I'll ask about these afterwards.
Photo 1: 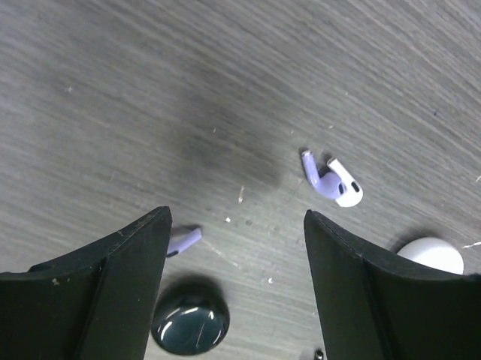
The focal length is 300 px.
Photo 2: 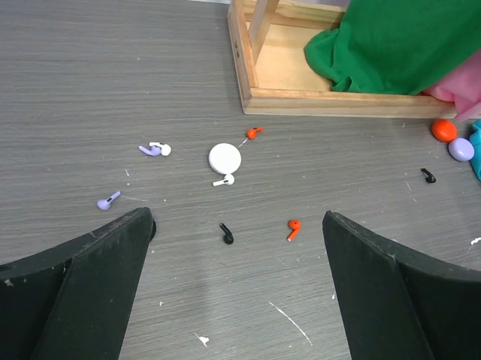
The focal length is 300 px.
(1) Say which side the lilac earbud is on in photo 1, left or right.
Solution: right
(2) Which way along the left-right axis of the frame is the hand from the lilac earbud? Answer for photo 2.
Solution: right
